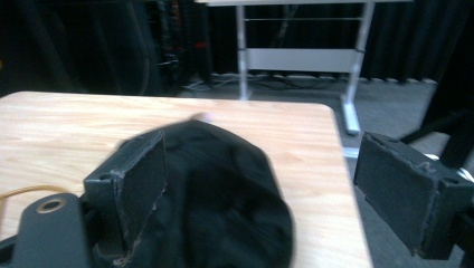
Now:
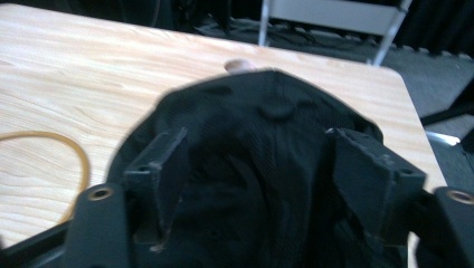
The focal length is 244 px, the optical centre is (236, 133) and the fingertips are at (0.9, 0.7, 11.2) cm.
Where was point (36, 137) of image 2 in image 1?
[36, 190]
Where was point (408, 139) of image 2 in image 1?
[329, 157]
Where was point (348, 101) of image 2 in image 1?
[285, 133]
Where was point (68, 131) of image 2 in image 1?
[62, 182]
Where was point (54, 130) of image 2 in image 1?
[51, 183]
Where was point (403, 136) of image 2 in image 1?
[325, 156]
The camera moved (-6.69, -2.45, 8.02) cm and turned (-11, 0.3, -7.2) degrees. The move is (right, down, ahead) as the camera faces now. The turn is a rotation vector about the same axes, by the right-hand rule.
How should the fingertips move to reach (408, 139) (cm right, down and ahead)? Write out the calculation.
Same point in image 1: (329, 157)
Lens distortion: small
With the camera's turn undone = (329, 157) rotated by (11, -0.3, 7.2) degrees = (326, 121)
Shift in x = 326 - 408 = -82 px
Pixels from centre = 326 - 236 = 90 px
Depth = (focal length · move right - pixels from centre · move ahead) / shift = (244 · (-6.69) - 90 · 8.02) / (-82) = (-1632.36 - 721.8) / (-82) = -2354.16 / (-82) = 28.7 cm
Right of the camera ≈ 20.5 cm
Down from the camera ≈ 0.6 cm
Offset = (right, down, depth) - fingertips = (20.5, 0.6, 28.7) - (0.9, 0.7, 11.2) = (19.6, -0.1, 17.5) cm
If I closed now, would that point be between the fingertips? no
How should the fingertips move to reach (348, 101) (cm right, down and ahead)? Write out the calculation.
Same point in image 1: (285, 133)
Lens distortion: small
With the camera's turn undone = (285, 133) rotated by (11, -0.3, 7.2) degrees = (287, 92)
Shift in x = 287 - 348 = -61 px
Pixels from centre = 287 - 236 = 51 px
Depth = (focal length · move right - pixels from centre · move ahead) / shift = (244 · (-6.69) - 51 · 8.02) / (-61) = (-1632.36 - 409.02) / (-61) = -2041.38 / (-61) = 33.5 cm
Right of the camera = (x - centre x) · depth / focal length = (348 - 236) · 33.5 / 244 = 15.4 cm
Down from the camera = (y - centre y) · depth / focal length = (101 - 133) · 33.5 / 244 = -4.4 cm
Offset = (right, down, depth) - fingertips = (15.4, -4.4, 33.5) - (0.9, 0.7, 11.2) = (14.5, -5.1, 22.3) cm
If I closed now, would that point be between the fingertips? no
